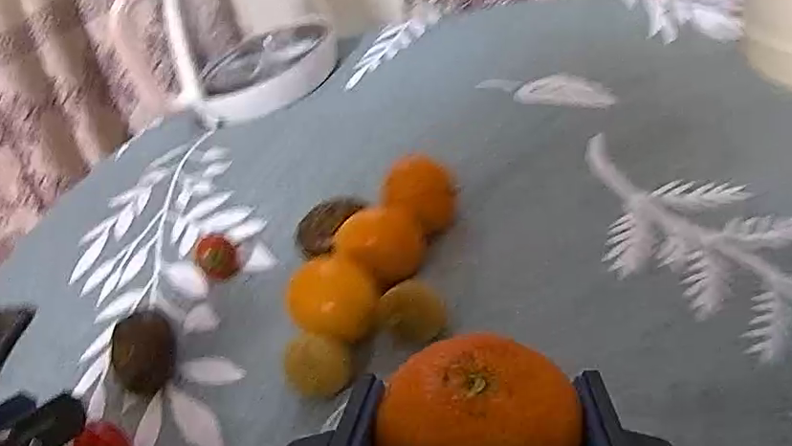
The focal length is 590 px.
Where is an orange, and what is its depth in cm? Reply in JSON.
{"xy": [475, 442], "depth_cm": 9.3}
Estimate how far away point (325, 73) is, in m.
0.525
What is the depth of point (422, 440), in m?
0.095
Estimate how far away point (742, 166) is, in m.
0.285
